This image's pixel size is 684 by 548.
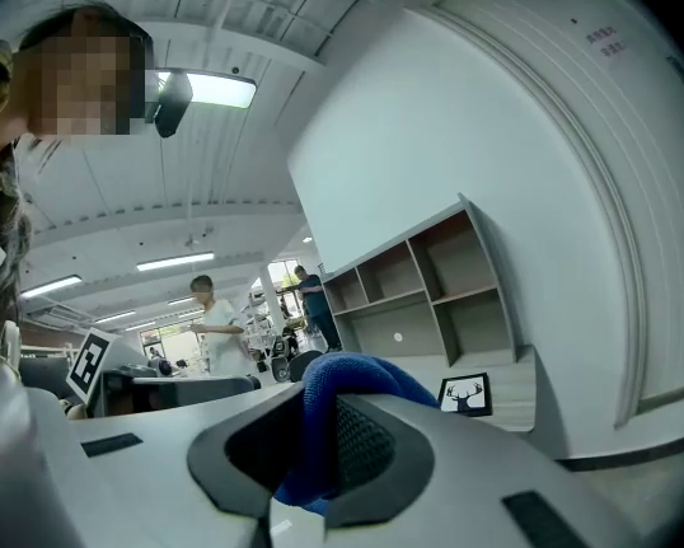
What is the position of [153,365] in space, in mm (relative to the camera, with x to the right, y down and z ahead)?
(-185, 91, 126)

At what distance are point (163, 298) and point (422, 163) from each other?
4821 millimetres

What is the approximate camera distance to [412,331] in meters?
0.847

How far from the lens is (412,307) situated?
821 mm

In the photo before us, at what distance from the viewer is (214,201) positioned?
210.7 cm

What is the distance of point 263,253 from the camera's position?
3704mm

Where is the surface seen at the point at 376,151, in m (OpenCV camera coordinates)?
(0.168, -0.553, 0.797)

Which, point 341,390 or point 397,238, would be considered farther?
point 397,238

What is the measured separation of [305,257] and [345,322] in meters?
2.996

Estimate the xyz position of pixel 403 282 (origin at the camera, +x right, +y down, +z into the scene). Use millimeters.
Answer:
(269, 38, 828)

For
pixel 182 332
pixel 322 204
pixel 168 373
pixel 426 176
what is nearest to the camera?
pixel 168 373

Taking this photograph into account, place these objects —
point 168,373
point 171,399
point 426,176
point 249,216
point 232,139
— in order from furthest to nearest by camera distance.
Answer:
1. point 249,216
2. point 232,139
3. point 426,176
4. point 168,373
5. point 171,399

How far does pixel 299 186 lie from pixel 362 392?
4.392ft

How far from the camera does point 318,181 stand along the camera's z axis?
108.7 cm

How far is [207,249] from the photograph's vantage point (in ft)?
9.275

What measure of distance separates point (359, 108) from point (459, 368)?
48.51 inches

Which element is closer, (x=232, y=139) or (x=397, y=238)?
(x=397, y=238)

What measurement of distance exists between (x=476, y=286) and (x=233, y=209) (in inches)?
109.82

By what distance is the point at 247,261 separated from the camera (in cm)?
350.9

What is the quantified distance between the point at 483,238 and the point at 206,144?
86.42 inches

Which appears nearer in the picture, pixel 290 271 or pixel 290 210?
pixel 290 210

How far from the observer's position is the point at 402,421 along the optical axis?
0.062 meters

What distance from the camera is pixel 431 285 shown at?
71.8cm
